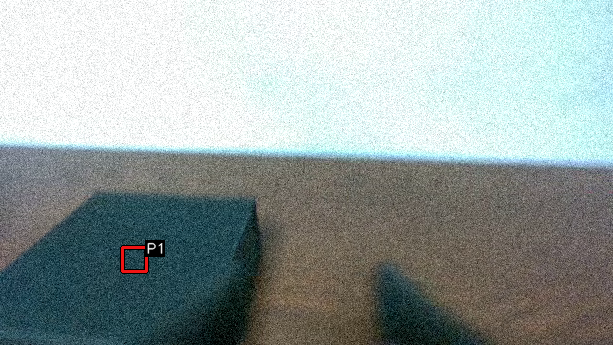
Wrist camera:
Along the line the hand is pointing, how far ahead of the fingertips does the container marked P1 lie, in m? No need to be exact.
~0.15 m
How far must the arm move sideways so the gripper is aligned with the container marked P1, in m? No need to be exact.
0.16 m to the left
